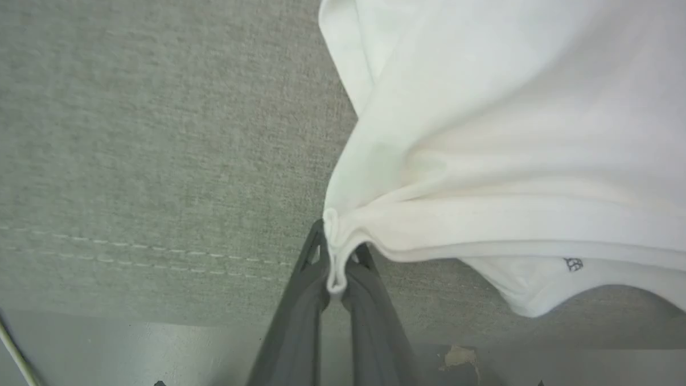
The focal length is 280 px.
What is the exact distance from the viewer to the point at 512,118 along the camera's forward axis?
97 millimetres

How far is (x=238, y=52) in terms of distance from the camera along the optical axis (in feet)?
0.346

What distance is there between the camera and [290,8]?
0.109 metres

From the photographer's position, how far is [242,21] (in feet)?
0.349

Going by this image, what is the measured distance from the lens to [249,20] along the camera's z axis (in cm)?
10.7
